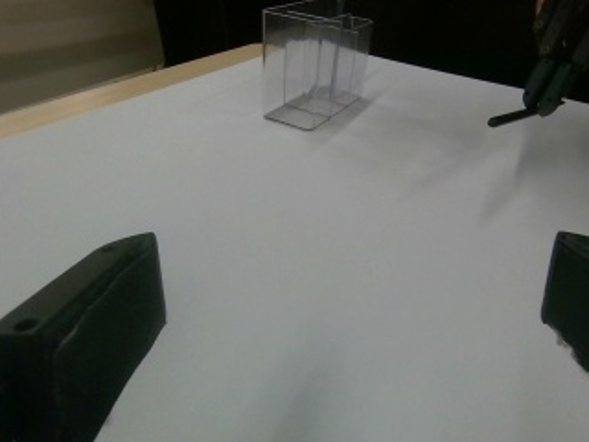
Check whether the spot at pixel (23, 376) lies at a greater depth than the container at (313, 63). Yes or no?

no

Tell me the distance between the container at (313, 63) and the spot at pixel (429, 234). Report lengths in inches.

About 7.4 in, straight-line.

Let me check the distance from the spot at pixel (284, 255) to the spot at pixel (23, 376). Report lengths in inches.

The distance is about 7.7 in.

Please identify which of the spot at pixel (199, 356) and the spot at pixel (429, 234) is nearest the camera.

Going with the spot at pixel (199, 356).

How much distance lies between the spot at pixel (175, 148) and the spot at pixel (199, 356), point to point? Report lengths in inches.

8.4 in or so.

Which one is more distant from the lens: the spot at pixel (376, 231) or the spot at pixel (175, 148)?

That's the spot at pixel (175, 148).

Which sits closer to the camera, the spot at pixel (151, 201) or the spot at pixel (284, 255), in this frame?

The spot at pixel (284, 255) sits closer.

